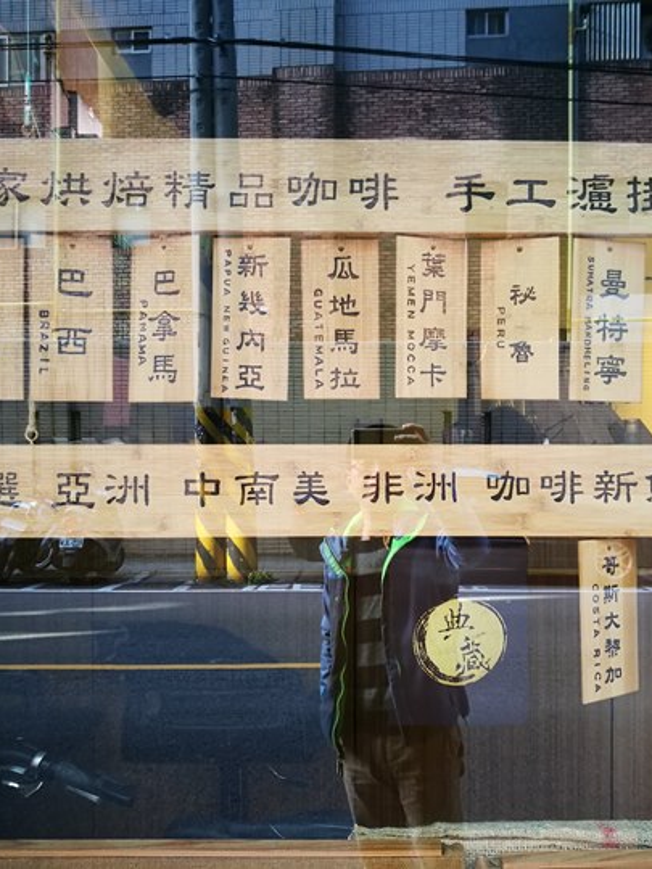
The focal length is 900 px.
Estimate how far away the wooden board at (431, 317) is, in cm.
125.1
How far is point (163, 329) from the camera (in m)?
1.237
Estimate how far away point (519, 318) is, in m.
1.247
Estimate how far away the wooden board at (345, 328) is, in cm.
124.9
